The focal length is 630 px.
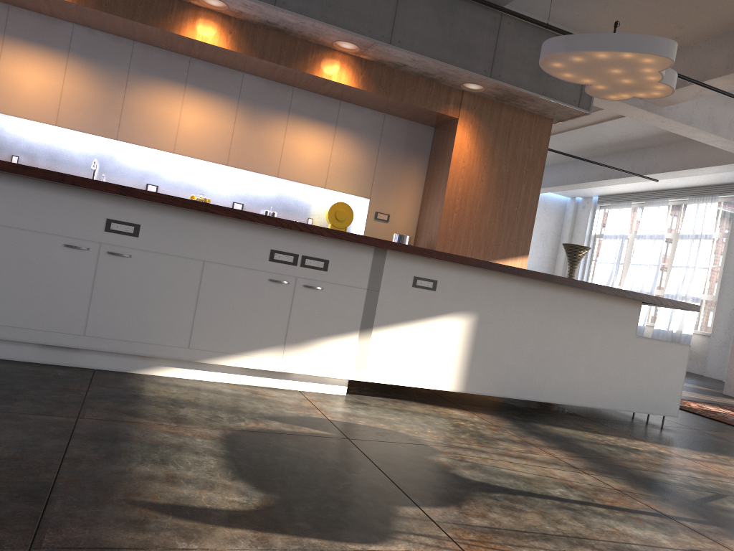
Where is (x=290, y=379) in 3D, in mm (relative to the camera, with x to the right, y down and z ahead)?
(-606, 531, 3725)

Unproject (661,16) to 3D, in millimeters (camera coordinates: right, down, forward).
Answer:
(2797, -2853, 6650)

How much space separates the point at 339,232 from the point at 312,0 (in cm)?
259

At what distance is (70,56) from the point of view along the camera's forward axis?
215 inches

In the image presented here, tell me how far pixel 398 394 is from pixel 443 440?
113cm

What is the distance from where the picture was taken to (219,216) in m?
3.43

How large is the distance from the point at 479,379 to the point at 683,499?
153 cm

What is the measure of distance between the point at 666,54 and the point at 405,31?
2143mm

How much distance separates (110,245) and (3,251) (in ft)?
1.57

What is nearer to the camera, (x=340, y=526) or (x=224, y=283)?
(x=340, y=526)

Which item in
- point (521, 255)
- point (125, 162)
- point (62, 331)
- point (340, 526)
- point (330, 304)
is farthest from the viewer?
point (521, 255)

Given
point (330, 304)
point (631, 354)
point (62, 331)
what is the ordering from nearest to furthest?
point (62, 331) → point (330, 304) → point (631, 354)

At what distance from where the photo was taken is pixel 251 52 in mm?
5490

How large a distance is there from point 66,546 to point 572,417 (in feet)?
12.2

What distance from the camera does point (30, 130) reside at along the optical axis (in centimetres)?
560

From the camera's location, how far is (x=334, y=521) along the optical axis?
1.86 m

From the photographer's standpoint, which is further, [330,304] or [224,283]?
[330,304]

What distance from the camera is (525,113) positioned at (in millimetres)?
6520

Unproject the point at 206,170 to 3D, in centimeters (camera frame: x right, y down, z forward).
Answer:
(-183, -116, 617)

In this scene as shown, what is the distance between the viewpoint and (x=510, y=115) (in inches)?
254

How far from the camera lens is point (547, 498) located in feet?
8.11

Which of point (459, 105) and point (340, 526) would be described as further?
point (459, 105)

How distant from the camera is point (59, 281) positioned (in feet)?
10.5
